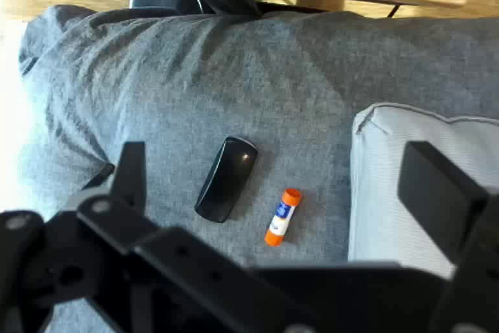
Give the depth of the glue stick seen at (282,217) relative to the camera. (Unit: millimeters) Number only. 780
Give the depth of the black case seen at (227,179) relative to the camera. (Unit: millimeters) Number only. 803
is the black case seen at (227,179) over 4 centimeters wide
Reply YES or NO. YES
